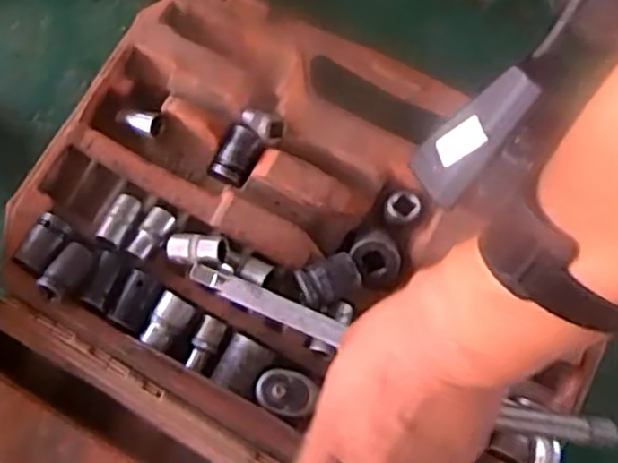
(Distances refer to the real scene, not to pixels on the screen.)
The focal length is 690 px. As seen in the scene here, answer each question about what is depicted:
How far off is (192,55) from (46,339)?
23.3 cm

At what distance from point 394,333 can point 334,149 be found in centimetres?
18.6

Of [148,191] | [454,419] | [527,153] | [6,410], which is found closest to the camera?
[527,153]

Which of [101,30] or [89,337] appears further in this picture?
[101,30]

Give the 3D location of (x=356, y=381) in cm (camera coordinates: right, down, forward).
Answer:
(2.2, 7.6, 37.2)

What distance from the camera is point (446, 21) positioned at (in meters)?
0.605

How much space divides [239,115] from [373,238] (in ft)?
0.436

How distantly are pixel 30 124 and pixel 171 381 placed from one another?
9.45 inches

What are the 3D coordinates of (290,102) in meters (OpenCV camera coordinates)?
(-0.015, -0.095, 0.511)

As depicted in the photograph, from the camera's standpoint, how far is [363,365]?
1.224ft

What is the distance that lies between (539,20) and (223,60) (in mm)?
281

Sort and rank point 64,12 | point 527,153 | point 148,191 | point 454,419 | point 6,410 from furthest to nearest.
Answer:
1. point 64,12
2. point 148,191
3. point 6,410
4. point 454,419
5. point 527,153

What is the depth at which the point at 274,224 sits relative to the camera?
492 mm

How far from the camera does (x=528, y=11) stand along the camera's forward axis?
623 mm

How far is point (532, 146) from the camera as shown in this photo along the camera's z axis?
28.4 cm

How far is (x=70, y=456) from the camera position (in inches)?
17.42

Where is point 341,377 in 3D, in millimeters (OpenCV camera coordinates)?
(14, 76, 379)

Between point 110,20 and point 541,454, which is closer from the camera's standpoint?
point 541,454

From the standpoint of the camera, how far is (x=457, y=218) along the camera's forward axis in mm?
505

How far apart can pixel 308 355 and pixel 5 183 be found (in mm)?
265

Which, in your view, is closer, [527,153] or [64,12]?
[527,153]

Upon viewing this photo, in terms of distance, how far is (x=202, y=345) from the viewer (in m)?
0.473

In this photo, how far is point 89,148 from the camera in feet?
1.594
